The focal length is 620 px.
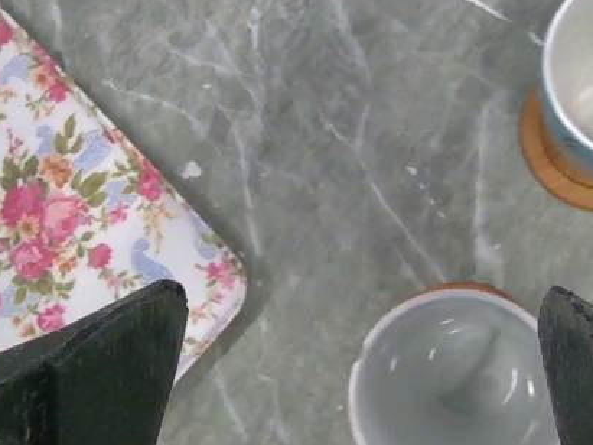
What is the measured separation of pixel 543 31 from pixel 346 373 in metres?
0.220

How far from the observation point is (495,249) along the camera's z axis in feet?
1.071

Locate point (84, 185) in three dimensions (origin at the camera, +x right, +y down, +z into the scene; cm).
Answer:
(-13.1, -2.3, 41.3)

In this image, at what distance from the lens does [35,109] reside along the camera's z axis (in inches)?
17.10

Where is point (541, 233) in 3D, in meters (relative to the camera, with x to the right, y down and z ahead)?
(0.132, 0.006, 0.319)

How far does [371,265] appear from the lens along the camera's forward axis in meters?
0.349

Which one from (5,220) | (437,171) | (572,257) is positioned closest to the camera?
(572,257)

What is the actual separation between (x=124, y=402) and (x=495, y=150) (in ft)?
0.869

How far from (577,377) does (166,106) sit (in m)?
0.338

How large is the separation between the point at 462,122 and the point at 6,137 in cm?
29.8

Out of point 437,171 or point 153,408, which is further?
point 437,171

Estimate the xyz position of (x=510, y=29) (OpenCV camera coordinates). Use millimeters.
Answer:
(121, -109, 339)

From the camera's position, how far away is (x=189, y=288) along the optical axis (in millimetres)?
380

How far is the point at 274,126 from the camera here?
380mm

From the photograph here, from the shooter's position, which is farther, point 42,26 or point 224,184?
point 42,26

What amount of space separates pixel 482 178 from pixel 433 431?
0.463 ft

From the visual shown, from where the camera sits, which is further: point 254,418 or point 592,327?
point 254,418

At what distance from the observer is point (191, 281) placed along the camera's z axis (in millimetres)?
380

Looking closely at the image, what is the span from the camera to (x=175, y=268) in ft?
1.263

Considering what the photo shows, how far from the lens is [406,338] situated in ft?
0.842

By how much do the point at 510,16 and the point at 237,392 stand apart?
0.265 m

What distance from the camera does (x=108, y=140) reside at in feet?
1.352

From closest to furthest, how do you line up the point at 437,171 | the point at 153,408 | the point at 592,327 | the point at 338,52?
the point at 592,327
the point at 153,408
the point at 437,171
the point at 338,52
